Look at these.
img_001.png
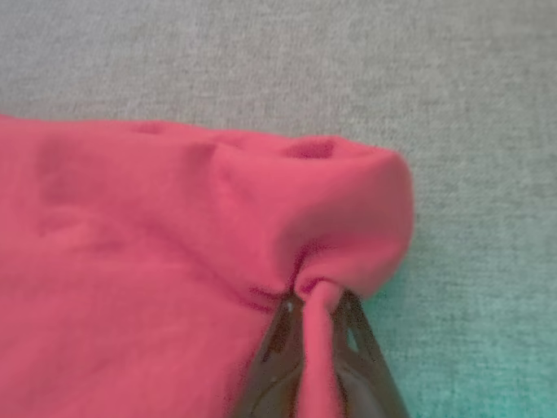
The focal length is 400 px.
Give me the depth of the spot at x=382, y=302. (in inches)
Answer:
3.7 inches.
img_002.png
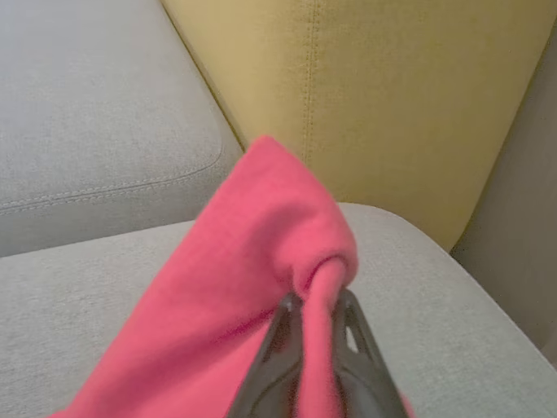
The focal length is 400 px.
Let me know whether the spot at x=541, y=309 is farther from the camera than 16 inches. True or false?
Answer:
True.
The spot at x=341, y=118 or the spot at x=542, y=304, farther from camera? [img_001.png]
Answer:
The spot at x=341, y=118.
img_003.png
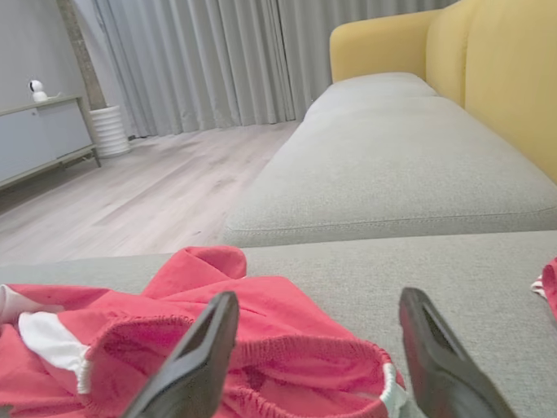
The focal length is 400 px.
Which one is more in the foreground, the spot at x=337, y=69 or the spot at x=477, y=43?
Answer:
The spot at x=477, y=43.
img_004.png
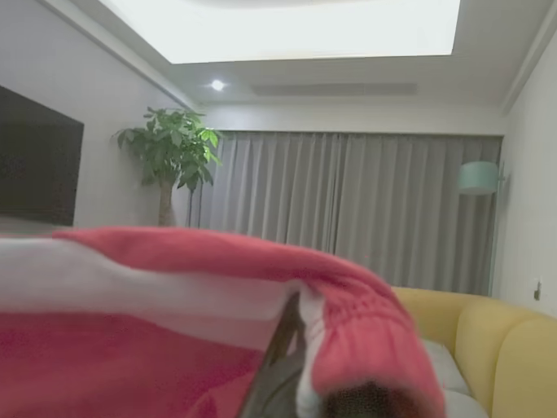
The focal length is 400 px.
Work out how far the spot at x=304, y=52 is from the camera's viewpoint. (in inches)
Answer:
129.3 inches.
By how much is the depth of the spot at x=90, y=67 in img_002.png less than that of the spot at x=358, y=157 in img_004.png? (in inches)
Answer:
132.1 inches.
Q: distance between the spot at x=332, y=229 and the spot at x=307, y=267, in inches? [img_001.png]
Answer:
0.4 inches.
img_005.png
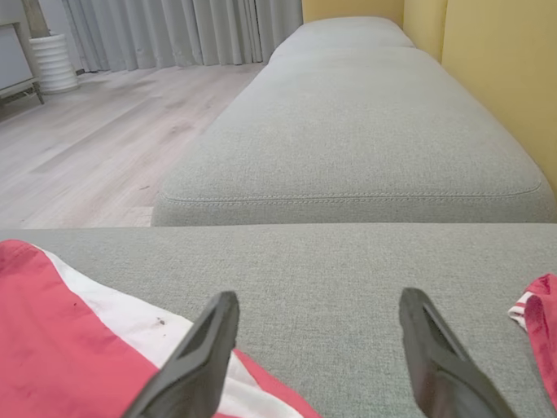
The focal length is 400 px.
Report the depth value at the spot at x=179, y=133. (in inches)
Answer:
78.8 inches.
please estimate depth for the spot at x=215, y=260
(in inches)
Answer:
12.9 inches.
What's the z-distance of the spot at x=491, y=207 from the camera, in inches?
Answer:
18.8 inches.
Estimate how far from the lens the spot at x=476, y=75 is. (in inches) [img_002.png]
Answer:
16.8 inches.
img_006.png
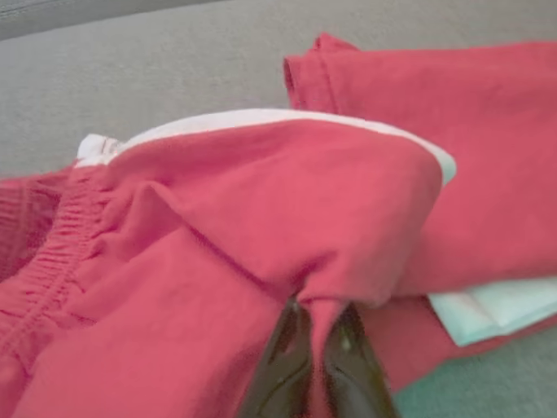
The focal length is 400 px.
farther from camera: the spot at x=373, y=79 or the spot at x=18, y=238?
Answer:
The spot at x=373, y=79.
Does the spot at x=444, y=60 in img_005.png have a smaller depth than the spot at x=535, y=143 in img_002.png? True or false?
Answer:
False.
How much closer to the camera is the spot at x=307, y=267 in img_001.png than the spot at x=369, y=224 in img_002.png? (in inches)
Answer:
10.3 inches.
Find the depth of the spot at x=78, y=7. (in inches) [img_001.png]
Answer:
7.3 inches.
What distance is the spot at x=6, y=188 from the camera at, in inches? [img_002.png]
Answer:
16.0 inches.
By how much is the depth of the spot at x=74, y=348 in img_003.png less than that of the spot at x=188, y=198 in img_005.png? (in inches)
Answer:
12.5 inches.
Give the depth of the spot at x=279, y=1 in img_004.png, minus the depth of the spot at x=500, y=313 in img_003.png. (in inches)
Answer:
97.1 inches.
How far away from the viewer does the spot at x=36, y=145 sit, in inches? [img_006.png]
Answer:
8.9 inches.
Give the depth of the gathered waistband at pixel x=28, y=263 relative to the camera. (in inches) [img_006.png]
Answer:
6.0 inches.
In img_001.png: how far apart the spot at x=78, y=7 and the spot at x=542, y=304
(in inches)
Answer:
8.0 inches.
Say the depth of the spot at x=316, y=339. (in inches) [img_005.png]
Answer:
9.0 inches.
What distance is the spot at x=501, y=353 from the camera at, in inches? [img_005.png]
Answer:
8.1 inches.
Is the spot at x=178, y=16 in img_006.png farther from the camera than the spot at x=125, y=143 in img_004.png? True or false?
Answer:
False.
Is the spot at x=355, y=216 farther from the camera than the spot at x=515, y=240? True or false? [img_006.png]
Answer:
False.
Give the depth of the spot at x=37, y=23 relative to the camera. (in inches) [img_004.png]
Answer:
109.1 inches.
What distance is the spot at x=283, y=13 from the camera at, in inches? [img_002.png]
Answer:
15.7 inches.
